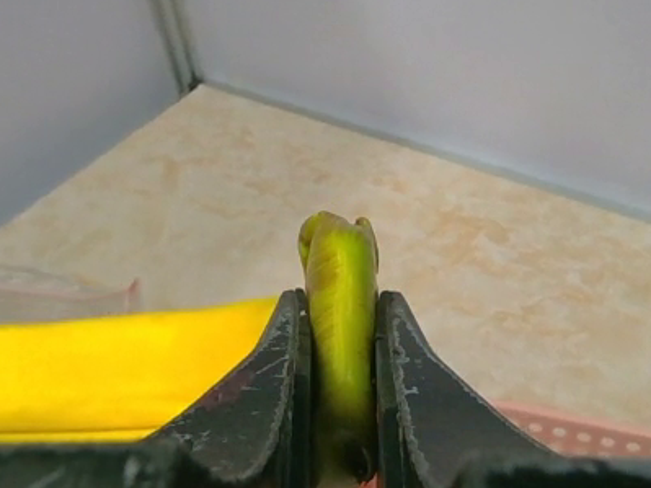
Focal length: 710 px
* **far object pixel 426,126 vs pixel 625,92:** pixel 426,126
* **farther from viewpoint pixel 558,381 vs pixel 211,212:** pixel 211,212
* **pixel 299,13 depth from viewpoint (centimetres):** 79.7
